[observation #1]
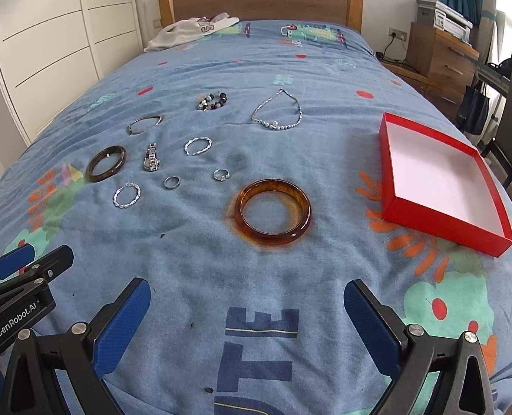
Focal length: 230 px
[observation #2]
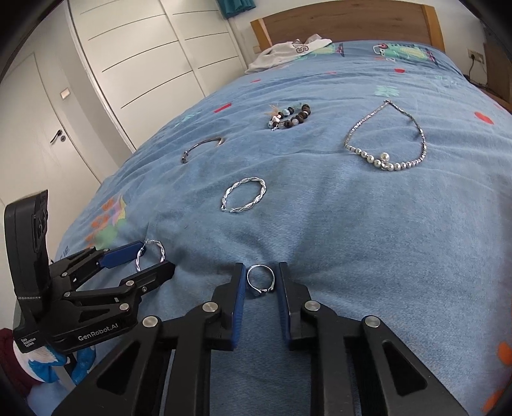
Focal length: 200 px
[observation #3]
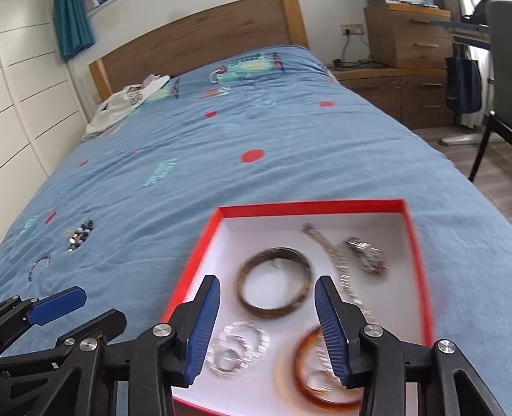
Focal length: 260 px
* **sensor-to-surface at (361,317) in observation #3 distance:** 8.0 centimeters
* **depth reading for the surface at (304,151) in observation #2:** 17.1 centimeters
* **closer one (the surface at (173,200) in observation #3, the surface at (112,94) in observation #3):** the surface at (173,200) in observation #3
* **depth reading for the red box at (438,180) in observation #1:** 26.0 centimeters
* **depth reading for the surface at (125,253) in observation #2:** 16.5 centimeters
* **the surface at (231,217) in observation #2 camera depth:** 14.9 centimeters
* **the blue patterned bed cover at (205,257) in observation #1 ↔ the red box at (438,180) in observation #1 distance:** 33.8 centimeters
